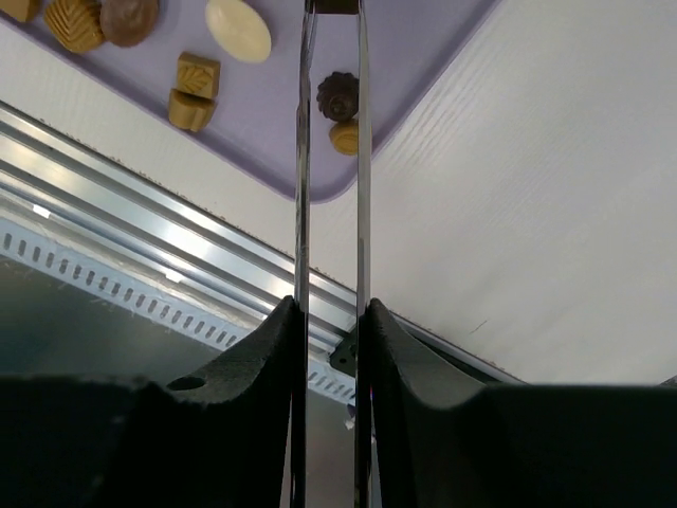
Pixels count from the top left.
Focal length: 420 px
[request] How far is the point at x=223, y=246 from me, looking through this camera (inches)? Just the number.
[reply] 12.9
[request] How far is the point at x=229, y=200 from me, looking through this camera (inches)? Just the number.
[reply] 12.0
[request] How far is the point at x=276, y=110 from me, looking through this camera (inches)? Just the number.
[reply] 10.4
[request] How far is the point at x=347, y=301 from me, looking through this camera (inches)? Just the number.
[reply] 14.2
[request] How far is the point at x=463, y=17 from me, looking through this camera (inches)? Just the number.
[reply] 9.2
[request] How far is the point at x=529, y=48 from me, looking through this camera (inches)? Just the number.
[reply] 9.6
